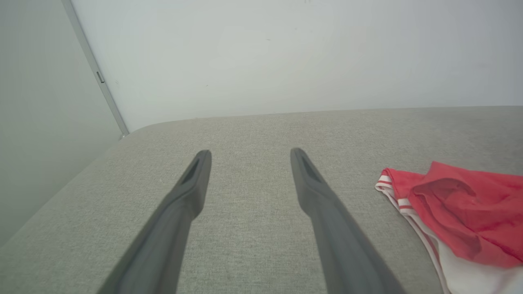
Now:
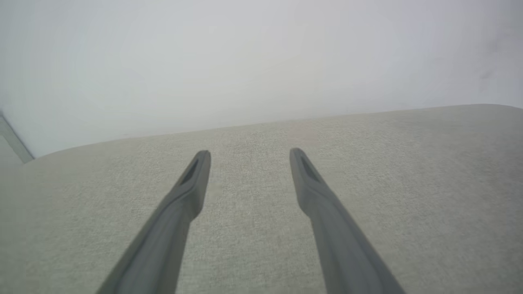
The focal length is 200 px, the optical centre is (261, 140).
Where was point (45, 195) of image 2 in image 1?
[168, 144]
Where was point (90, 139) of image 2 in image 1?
[172, 119]
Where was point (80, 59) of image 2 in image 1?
[174, 57]
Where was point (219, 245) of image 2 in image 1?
[288, 171]
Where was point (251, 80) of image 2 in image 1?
[301, 76]
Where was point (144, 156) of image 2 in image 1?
[227, 126]
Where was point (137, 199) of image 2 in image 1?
[231, 148]
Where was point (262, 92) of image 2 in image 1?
[309, 86]
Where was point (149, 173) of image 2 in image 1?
[234, 135]
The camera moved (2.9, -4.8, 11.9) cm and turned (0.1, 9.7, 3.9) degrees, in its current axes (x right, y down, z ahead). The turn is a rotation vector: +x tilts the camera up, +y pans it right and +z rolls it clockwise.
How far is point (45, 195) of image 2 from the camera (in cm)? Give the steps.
In image 1: (168, 144)
Lens distortion: too large to triangulate
Depth: about 24.1 cm
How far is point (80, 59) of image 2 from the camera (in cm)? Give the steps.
In image 1: (174, 57)
Lens distortion: too large to triangulate
Depth: about 43.4 cm
